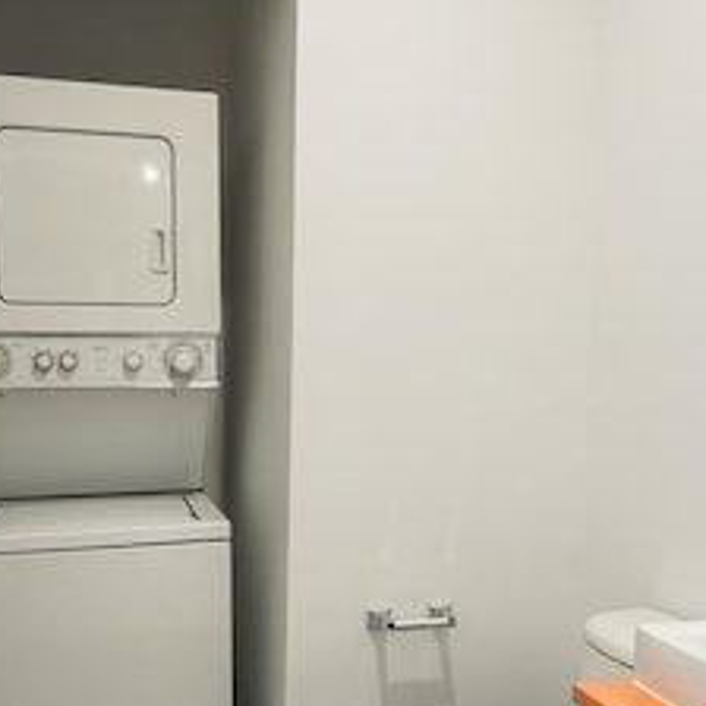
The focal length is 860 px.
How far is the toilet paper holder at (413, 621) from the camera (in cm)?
203.1
